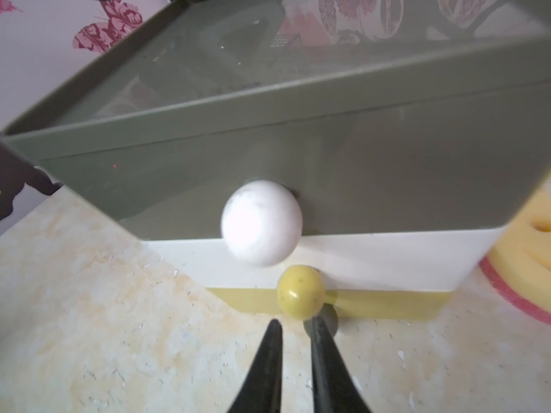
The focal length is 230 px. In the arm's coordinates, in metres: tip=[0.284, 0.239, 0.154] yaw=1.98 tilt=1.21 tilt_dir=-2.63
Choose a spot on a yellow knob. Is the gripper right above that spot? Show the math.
Yellow knob: pixel (300, 296)
Going straight down, the gripper lands at: (339, 380)
Error right in the image ≈ -0.004 m
Error up in the image ≈ 0.021 m
Image right, in the arm's axes = (cos(yaw), sin(yaw)) = (cos(1.98), sin(1.98)) = (-0.398, 0.917)
Image up, in the arm's axes = (-sin(yaw), cos(yaw)) = (-0.917, -0.398)
Move = error right · image right + error up · image up = -0.004 · (-0.398, 0.917) + 0.021 · (-0.917, -0.398) = (-0.018, -0.012) m
New position = tip + move = (0.284, 0.239) + (-0.018, -0.012) = (0.266, 0.227) m
Length of the move = √((-0.018)² + (-0.012)²) = 0.022 m
Lined up (within 0.02 m)? 0.022 ≥ 0.02, so no
